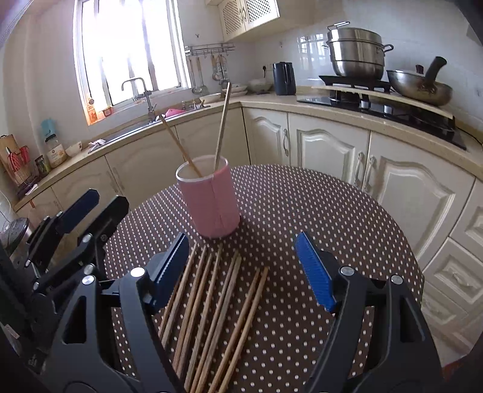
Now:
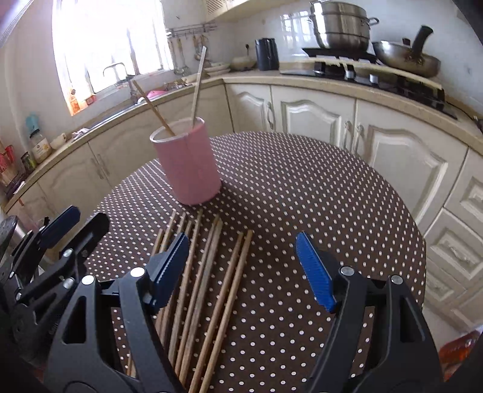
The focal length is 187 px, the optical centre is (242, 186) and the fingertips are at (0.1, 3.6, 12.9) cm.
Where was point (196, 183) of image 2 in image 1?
[216, 218]
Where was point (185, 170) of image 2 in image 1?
[207, 205]
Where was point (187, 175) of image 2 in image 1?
[209, 213]
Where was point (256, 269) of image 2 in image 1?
[270, 303]
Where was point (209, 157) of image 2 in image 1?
[230, 196]
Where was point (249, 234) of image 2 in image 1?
[265, 270]
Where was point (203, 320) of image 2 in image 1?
[221, 343]
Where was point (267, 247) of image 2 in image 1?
[281, 283]
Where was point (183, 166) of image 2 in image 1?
[206, 202]
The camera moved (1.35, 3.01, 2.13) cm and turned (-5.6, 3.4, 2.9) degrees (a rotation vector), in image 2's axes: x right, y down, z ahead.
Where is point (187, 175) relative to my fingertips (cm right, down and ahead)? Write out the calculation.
Same point in image 1: (209, 213)
Lens distortion: small
Corrected for the turn = (209, 213) rotated by (5.6, -3.4, -2.9) degrees = (199, 197)
Parallax in y = 197 - 175 = 22 px
Pixels from centre = 197 - 186 = 11 px
Depth = (focal length * move down - pixels from centre * move ahead) / parallax = (187 * 3.01 - 11 * 2.13) / 22 = (562.87 - 23.43) / 22 = 539.44 / 22 = 24.5 cm
Right of the camera ~ -7.6 cm
Down from the camera ~ -1.4 cm
Offset = (right, down, depth) - fingertips = (-7.6, -1.4, 24.5) - (0.1, 3.6, 12.9) = (-7.7, -5.0, 11.6) cm
Would the fingertips close on that exact spot? no
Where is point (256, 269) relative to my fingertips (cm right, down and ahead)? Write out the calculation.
Same point in image 1: (270, 303)
Lens distortion: too large to triangulate
Estimated depth ~ 18.3 cm
Right of the camera ~ 1.5 cm
Down from the camera ~ 8.9 cm
Offset = (right, down, depth) - fingertips = (1.5, 8.9, 18.3) - (0.1, 3.6, 12.9) = (1.4, 5.3, 5.4) cm
Would the fingertips close on that exact spot? no
